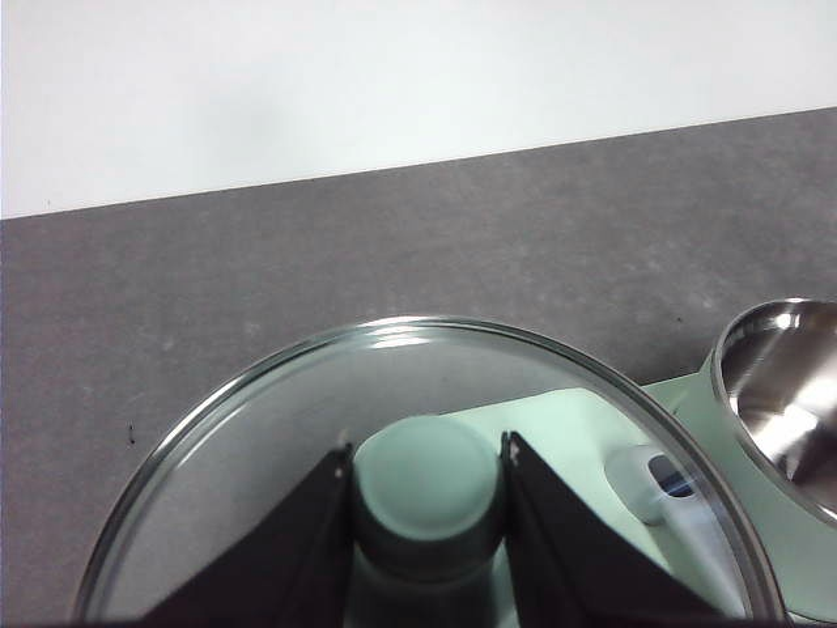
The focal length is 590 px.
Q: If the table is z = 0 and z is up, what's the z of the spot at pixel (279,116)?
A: ~0.073 metres.
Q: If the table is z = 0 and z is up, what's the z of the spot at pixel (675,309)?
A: ~0.000 metres.
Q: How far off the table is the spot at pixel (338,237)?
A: ~0.000 metres.
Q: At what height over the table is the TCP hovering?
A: ~0.270 metres.
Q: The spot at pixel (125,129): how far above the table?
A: ~0.077 metres.
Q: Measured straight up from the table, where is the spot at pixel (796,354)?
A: ~0.115 metres.
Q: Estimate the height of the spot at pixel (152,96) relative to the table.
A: ~0.105 metres.
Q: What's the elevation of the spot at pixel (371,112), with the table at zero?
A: ~0.067 metres.
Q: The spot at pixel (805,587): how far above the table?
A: ~0.082 metres.
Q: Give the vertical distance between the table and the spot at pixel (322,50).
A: ~0.133 metres.
